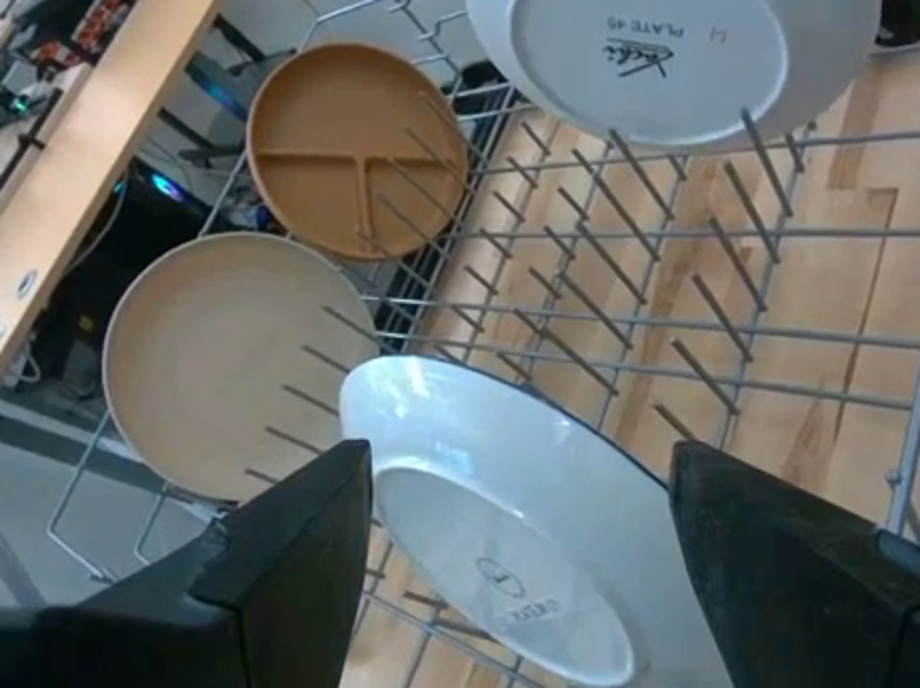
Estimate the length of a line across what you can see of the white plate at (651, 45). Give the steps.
Real size ≈ 18.1 cm
Opposite edges: (489, 54), (865, 54)
Apparent size = 865 - 489 = 376 px
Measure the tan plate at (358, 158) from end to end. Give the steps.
Real size ≈ 18.1 cm
Opposite edges: (254, 100), (458, 202)
Apparent size = sqrt((458 - 254)^2 + (202 - 100)^2) = 228 px
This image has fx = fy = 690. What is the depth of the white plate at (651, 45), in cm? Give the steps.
Depth = focal length * real size / apparent size = 690 * 18.1 / 376 = 33.2 cm
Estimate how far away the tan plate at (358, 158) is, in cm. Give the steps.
Depth = focal length * real size / apparent size = 690 * 18.1 / 228 = 54.8 cm
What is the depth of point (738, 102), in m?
0.339
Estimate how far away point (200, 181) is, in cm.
298.4
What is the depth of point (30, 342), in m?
1.945
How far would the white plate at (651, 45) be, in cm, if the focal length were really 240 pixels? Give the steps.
Depth = focal length * real size / apparent size = 240 * 18.1 / 376 = 11.6 cm
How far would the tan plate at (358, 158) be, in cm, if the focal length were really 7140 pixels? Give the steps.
Depth = focal length * real size / apparent size = 7140 * 18.1 / 228 = 566.8 cm
